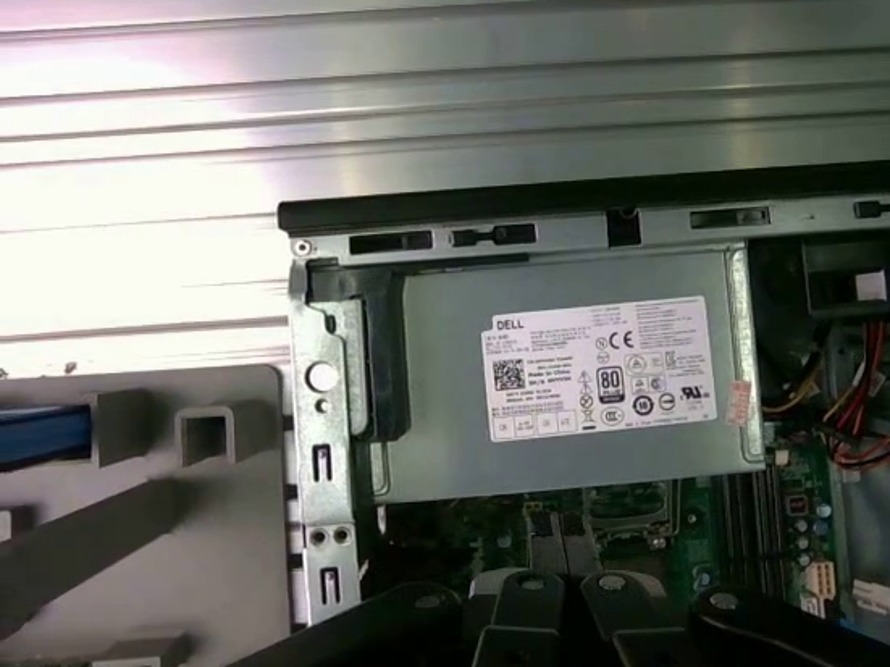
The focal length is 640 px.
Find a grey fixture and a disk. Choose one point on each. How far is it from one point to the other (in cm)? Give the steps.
Grey fixture: pixel (196, 533), depth ≈ 35.9 cm
Disk: pixel (33, 436), depth ≈ 28.8 cm
Gap across the image ≈ 8.0 cm
Depth gap = 35.9 − 28.8 = 7.1 cm
Total distance = √(gap across the image² + depth gap²) = √(8.0² + 7.1²) = 10.7 cm
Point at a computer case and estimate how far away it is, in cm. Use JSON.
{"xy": [325, 453], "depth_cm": 19.8}
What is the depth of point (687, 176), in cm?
21.0
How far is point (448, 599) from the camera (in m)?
0.105
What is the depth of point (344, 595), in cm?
19.5
